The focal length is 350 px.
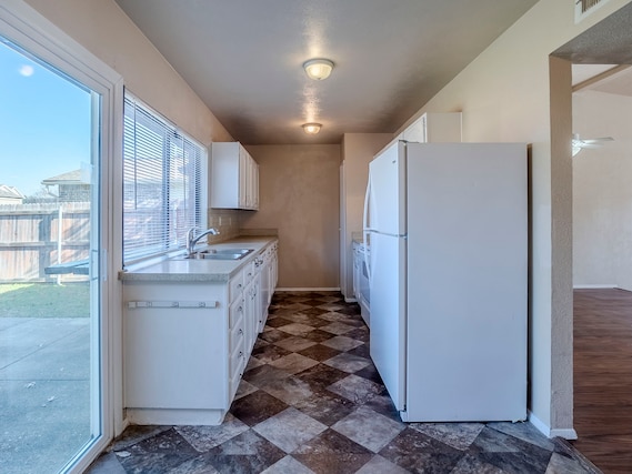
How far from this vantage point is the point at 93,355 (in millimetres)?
1769

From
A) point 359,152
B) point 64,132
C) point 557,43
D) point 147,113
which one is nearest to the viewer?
point 64,132

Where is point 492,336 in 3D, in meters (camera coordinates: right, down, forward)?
(1.06, 0.60, 2.13)

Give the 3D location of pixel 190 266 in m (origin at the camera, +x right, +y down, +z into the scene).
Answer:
(-0.81, 0.19, 2.21)

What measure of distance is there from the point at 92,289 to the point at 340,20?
83.1 inches

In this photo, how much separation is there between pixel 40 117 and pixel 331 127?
3683 mm

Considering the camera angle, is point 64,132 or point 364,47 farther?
point 364,47

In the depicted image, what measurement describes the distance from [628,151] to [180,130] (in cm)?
731

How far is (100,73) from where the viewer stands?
5.66 feet

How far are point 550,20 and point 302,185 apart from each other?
4164 mm

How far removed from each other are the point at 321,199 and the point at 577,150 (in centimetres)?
363

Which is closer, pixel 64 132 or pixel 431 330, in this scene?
pixel 64 132

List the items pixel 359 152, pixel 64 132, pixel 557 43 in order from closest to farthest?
pixel 64 132, pixel 557 43, pixel 359 152

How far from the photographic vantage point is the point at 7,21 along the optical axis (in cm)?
119

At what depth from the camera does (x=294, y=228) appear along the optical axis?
5818 mm

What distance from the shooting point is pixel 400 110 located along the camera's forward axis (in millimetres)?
4037

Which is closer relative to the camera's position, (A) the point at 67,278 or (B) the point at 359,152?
(A) the point at 67,278

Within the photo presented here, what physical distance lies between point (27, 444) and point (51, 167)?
3.88 ft

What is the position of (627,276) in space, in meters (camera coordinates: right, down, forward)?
(5.32, 0.68, 6.18)

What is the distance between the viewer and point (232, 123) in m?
4.47

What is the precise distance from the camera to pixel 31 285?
1413mm

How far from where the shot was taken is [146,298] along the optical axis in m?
1.98

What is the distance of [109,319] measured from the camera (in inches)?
72.5
